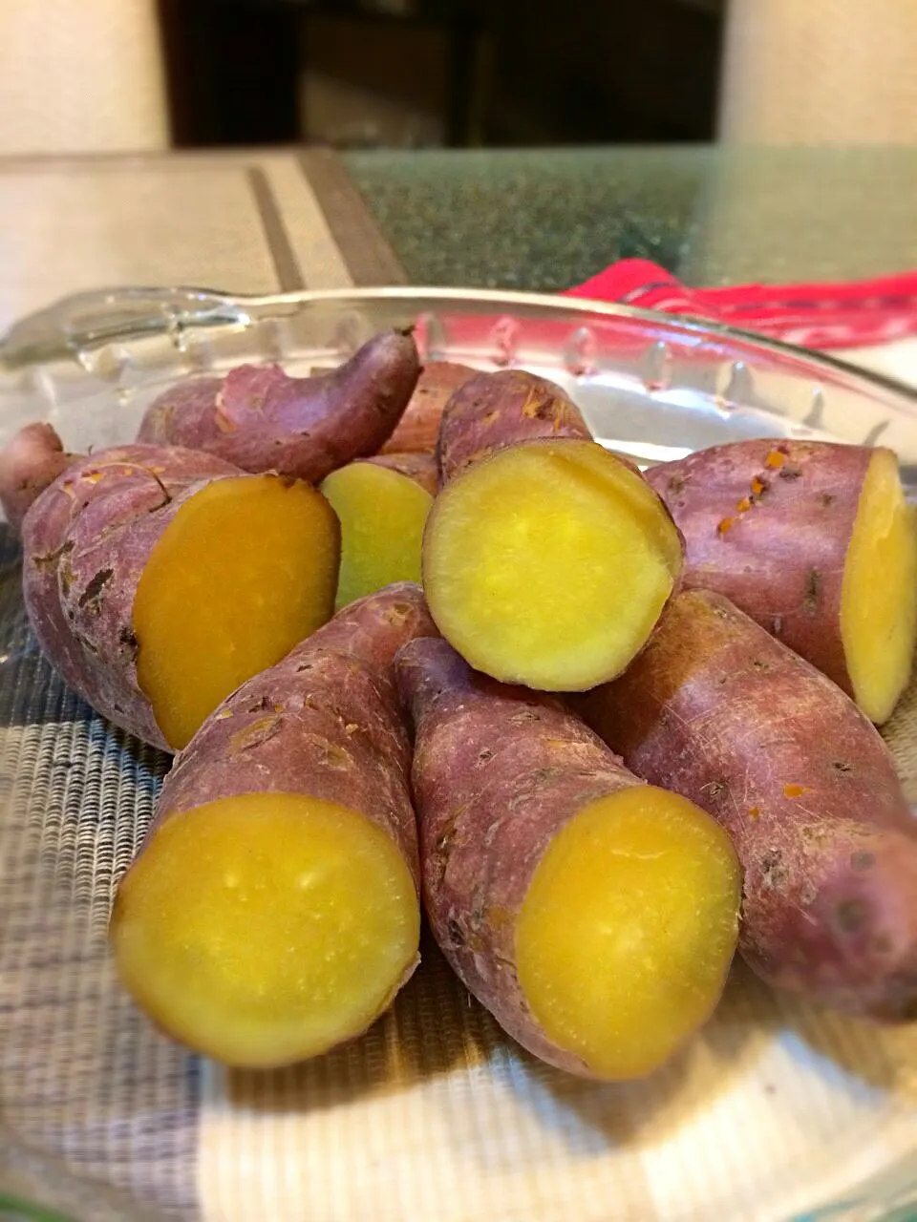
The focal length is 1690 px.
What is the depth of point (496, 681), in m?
0.336
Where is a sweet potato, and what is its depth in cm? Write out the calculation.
Pixel: (283, 855)
Edges: (217, 1057), (389, 588)
Size in the image = sqrt((389 - 217)**2 + (1057 - 588)**2) = 500 px
Physical size ~ 8.5 cm
Distance from the camera = focal length * physical size / size in the image = 1690 * 8.5 / 500 = 28.7 cm
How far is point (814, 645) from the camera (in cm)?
36.4
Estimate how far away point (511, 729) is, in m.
0.325
